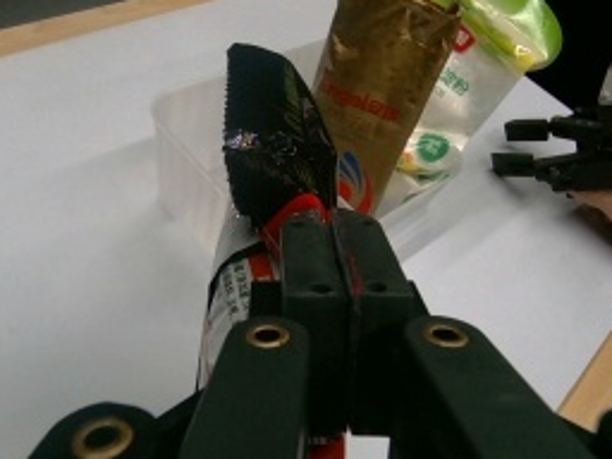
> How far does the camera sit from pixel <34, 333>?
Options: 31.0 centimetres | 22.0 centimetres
31.0 centimetres
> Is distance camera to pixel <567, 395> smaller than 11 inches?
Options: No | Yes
No
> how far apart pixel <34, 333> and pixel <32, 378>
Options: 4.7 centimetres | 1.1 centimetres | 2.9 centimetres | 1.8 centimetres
2.9 centimetres
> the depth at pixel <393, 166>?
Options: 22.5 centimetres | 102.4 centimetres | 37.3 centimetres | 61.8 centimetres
37.3 centimetres
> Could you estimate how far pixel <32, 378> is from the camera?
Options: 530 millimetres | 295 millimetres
295 millimetres
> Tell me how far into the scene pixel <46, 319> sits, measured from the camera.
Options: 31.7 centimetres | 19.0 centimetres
31.7 centimetres
